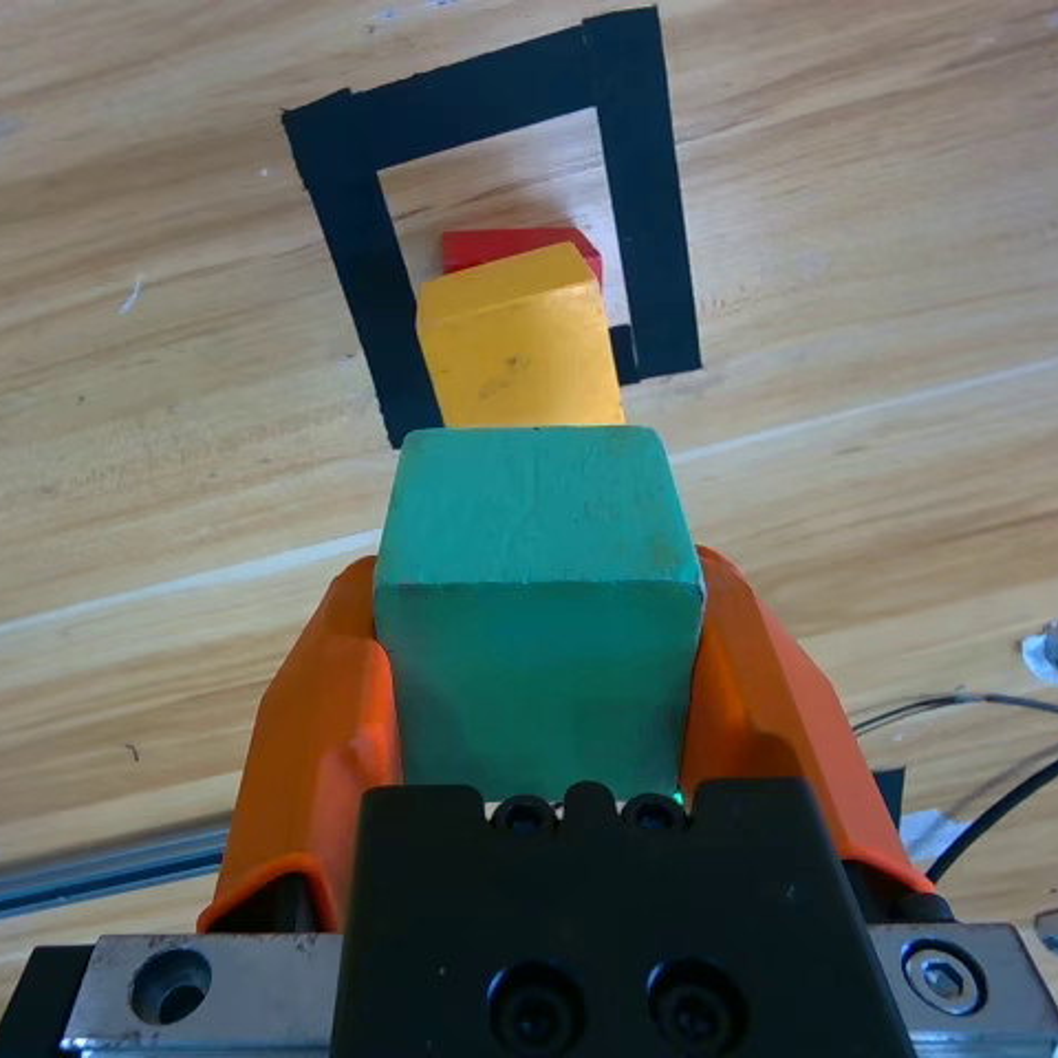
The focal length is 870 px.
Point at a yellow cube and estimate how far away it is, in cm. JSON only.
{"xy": [519, 342], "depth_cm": 18.5}
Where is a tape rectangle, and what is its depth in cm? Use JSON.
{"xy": [638, 177], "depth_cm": 24.4}
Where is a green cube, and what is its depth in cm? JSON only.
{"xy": [534, 605], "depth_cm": 10.7}
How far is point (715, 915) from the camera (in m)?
0.066
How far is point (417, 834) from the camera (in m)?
0.074
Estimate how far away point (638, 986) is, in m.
0.062
